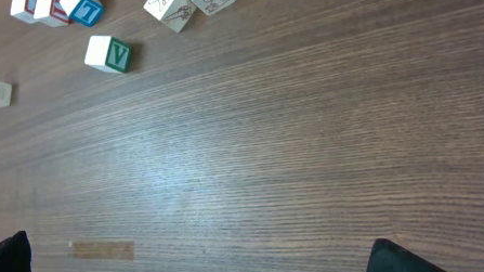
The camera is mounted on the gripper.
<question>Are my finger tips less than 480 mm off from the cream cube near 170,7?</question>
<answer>Yes.</answer>
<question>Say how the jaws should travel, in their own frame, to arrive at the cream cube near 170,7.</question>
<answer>Left by 26 mm, up by 40 mm and forward by 247 mm.</answer>
